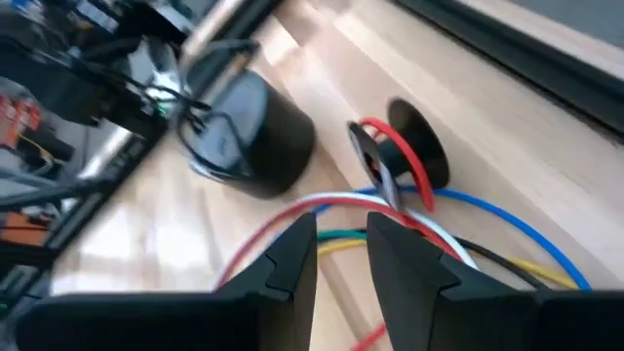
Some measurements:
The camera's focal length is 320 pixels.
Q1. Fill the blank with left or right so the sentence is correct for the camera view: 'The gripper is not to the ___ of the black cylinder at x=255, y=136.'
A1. Left.

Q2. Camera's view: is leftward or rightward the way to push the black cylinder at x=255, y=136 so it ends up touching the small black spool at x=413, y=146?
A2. Rightward.

